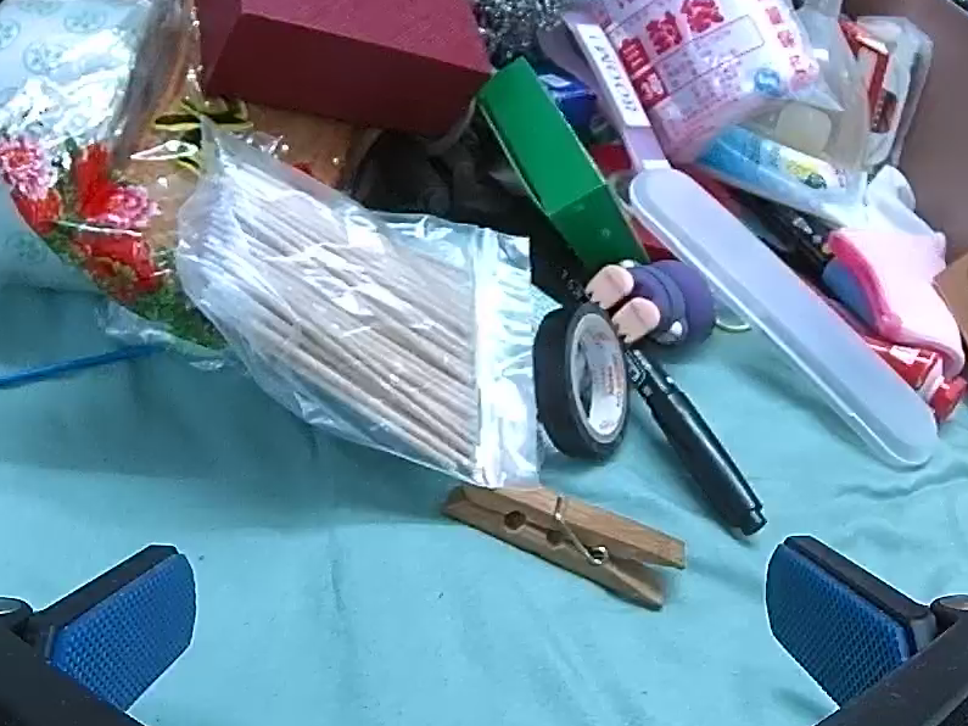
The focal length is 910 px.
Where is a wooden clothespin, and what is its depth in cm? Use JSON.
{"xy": [606, 548], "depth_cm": 22.1}
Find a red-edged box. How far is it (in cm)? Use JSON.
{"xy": [329, 10], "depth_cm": 24.2}
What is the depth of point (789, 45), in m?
0.33
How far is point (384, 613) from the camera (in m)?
0.20
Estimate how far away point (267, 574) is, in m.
0.20
